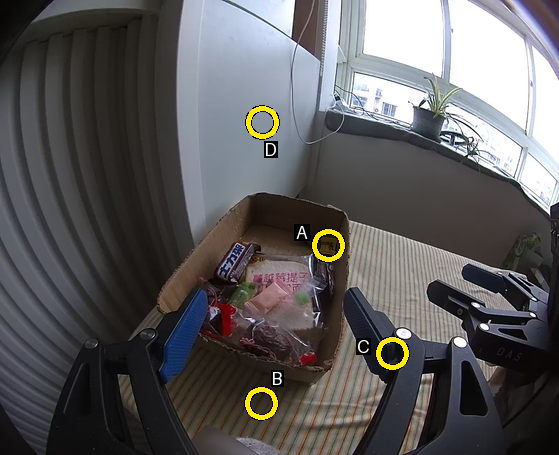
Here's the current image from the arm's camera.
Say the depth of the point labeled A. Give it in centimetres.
about 33.5 centimeters
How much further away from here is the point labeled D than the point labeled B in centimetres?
about 23.2 centimeters
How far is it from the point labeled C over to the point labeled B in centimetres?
about 16.0 centimeters
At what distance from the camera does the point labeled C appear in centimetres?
about 6.1 centimeters
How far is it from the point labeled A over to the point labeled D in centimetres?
about 26.8 centimeters
